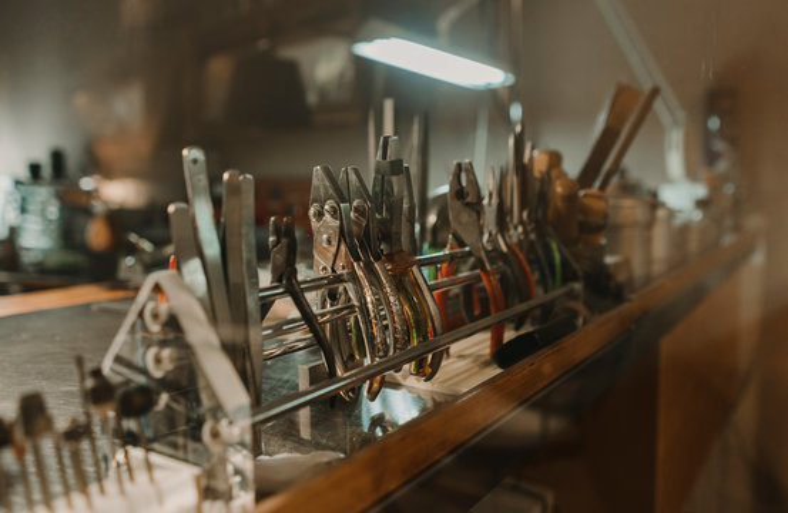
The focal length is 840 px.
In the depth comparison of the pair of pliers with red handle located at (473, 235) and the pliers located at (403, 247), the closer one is the pliers.
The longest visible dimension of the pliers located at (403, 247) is 149 mm.
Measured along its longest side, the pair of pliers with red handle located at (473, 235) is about 132 mm.
